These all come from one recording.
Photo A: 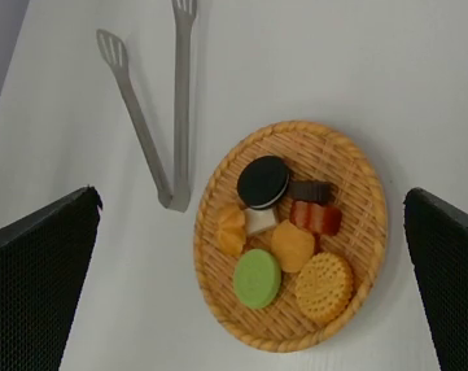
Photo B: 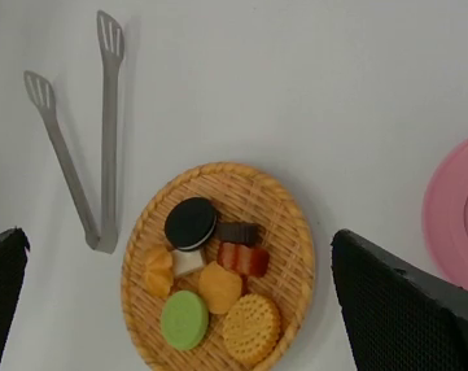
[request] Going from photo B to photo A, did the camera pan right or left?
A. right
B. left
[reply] B
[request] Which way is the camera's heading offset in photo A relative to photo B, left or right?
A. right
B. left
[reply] B
